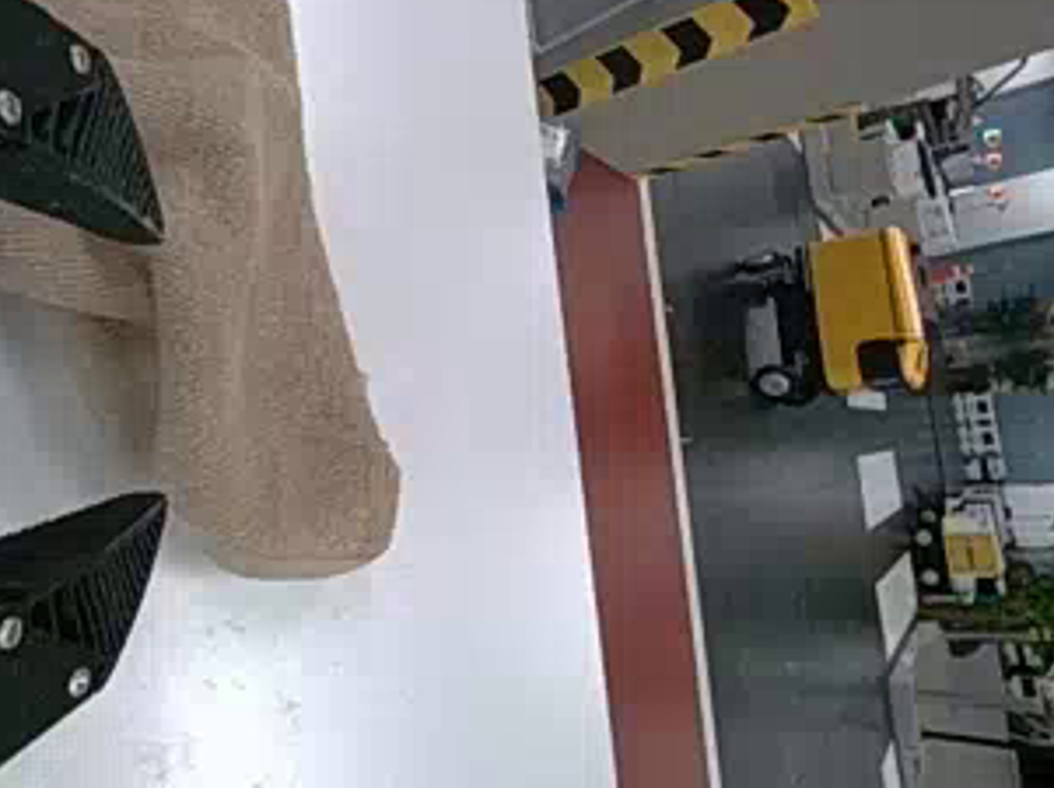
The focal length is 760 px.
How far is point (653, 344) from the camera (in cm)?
284.5
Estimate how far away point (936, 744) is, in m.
5.896
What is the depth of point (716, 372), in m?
3.394
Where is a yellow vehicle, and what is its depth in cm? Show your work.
Position in the image: (838, 334)
Endpoints: (823, 244), (841, 389)
Apparent span = √((841 − 823)² + (389 − 244)²) = 146 px
Physical span ≈ 70.6 cm
Distance from the camera = focal length × physical span / apparent span = 760 × 70.6 / 146 = 367.5 cm
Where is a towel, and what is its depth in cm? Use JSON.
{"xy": [222, 372], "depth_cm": 25.6}
